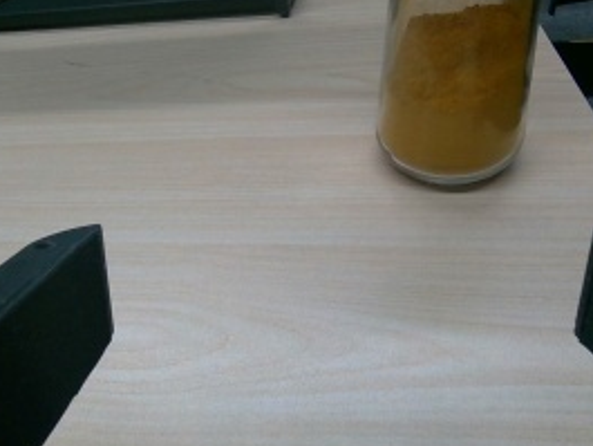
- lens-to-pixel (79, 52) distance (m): 0.349
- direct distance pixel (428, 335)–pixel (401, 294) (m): 0.017
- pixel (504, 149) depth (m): 0.187
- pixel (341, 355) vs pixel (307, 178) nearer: pixel (341, 355)
